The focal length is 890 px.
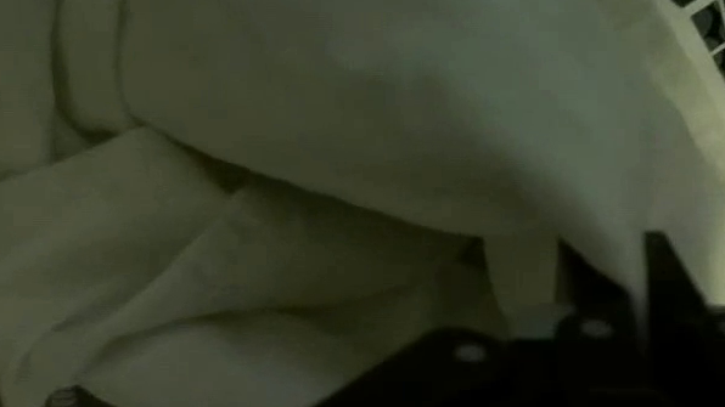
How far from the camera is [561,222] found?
15.2 centimetres

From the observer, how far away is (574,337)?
12.4 cm

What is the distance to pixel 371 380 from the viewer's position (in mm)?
115

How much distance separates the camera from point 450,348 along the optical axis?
0.393 feet

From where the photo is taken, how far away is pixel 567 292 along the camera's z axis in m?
0.151
